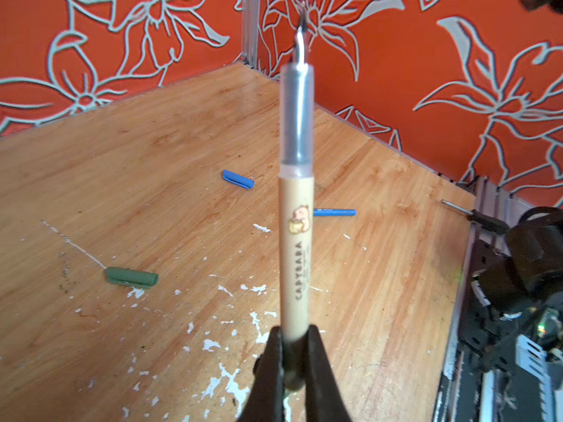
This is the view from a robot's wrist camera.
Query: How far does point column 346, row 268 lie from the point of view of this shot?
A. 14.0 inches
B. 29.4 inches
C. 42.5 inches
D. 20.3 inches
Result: A. 14.0 inches
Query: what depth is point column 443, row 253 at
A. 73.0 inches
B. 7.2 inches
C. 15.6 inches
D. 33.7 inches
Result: C. 15.6 inches
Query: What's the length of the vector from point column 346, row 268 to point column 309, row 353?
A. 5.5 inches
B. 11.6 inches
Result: B. 11.6 inches
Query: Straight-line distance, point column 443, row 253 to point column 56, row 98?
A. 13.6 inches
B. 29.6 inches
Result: B. 29.6 inches
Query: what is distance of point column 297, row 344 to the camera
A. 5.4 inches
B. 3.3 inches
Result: B. 3.3 inches
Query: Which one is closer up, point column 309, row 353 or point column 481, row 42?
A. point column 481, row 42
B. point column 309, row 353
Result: B. point column 309, row 353
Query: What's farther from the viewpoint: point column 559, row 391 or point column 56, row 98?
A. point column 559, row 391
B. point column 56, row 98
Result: B. point column 56, row 98
